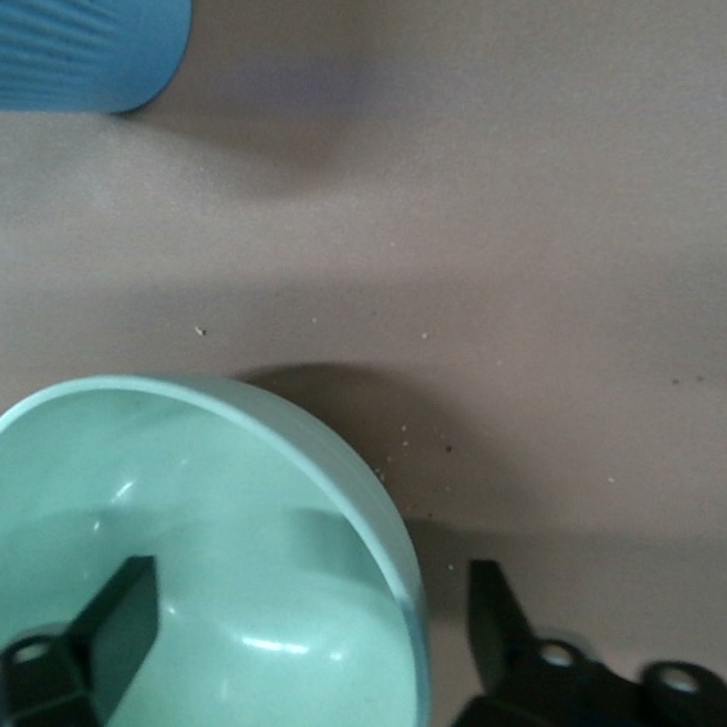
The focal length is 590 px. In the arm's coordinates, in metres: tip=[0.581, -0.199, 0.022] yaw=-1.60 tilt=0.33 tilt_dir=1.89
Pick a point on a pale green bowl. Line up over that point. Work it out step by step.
Pale green bowl: pixel (277, 539)
Where the gripper would land: (342, 541)
Offset right in the picture: about -0.022 m
Offset up in the picture: about -0.005 m
Picture right, in the arm's axes = (cos(yaw), sin(yaw)) = (cos(-1.60), sin(-1.60)) = (-0.029, -1.000)
Picture up, in the arm's axes = (-sin(yaw), cos(yaw)) = (1.000, -0.029)
Move = offset right * picture right + offset up * picture up = -0.022 * (-0.029, -1.000) + (-0.005) * (1.000, -0.029) = (-0.004, 0.022) m
Goal = tip + move = (0.581, -0.199) + (-0.004, 0.022) = (0.577, -0.177) m
Distance to move = sqrt((-0.004)^2 + 0.022^2) = 0.022 m
Lined up before moving (within 0.02 m)? 0.022 >= 0.02, so no
